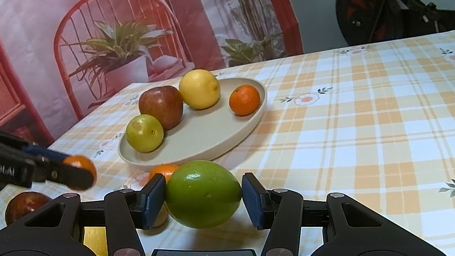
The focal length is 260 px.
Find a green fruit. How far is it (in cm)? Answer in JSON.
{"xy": [203, 193], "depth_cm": 13.1}
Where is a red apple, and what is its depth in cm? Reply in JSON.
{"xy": [162, 103], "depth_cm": 33.4}
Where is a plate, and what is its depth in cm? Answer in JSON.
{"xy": [207, 133], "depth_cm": 31.2}
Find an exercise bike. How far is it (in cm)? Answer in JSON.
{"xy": [370, 14], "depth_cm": 100.3}
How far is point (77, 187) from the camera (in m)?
0.20
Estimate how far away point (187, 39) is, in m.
0.85
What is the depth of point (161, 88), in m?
0.35
